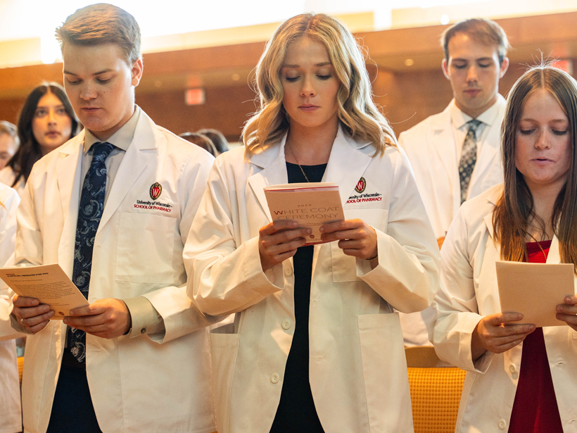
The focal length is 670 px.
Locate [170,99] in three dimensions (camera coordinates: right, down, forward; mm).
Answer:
(-1273, -1262, 7173)

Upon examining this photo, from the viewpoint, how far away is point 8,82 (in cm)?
694

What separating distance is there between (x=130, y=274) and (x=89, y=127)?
0.52m

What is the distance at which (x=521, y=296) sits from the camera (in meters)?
1.78

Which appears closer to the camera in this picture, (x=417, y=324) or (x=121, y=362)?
(x=121, y=362)

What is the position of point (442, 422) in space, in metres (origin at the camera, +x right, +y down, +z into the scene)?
(0.66, 0.88, 2.86)

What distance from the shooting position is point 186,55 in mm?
6473

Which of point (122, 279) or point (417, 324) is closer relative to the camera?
point (122, 279)

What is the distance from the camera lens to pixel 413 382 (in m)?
2.97

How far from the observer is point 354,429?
177cm

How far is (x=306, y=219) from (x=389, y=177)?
1.26 feet

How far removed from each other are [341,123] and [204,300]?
0.67 m

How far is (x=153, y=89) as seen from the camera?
7.04 m

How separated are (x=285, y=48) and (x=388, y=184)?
1.63 feet

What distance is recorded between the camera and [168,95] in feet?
23.4

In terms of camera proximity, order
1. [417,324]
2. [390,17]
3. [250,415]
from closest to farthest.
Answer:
1. [250,415]
2. [417,324]
3. [390,17]

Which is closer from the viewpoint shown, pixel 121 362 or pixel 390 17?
pixel 121 362

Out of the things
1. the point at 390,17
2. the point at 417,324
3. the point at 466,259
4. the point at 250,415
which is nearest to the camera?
the point at 250,415

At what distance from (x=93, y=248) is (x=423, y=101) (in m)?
4.82

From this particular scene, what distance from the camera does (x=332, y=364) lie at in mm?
1794

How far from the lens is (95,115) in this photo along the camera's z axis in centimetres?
220

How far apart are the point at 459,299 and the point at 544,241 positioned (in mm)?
314

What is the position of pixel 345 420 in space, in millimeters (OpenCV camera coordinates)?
(151, 539, 1776)
